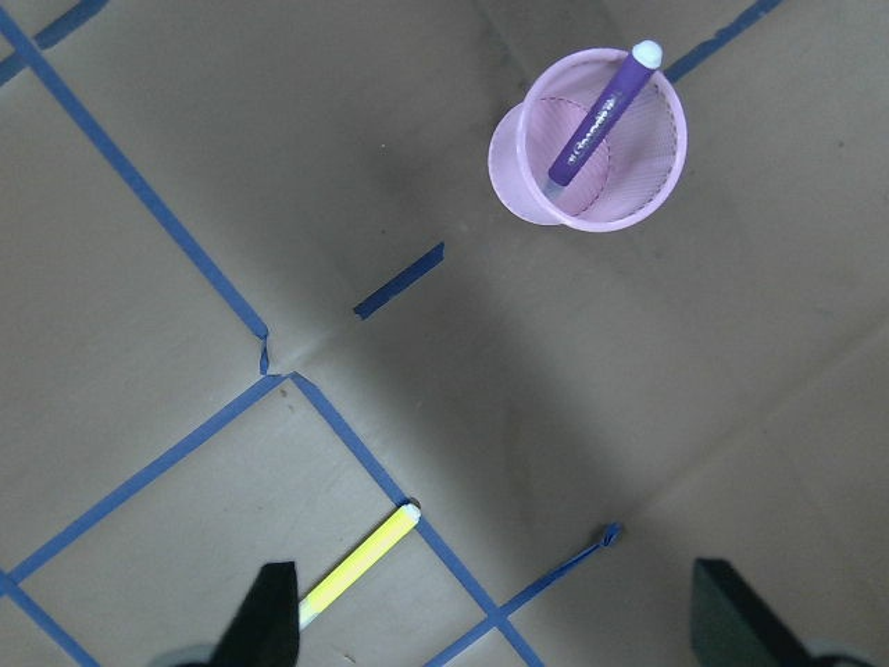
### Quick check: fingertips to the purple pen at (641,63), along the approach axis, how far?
Roughly 16 centimetres ahead of the tips.

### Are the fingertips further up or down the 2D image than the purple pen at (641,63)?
The fingertips are further down in the 2D image.

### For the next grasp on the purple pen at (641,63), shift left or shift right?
Right for the purple pen at (641,63).

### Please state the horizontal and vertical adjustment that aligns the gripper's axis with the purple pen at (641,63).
Shift 8 centimetres to the right and 17 centimetres up.

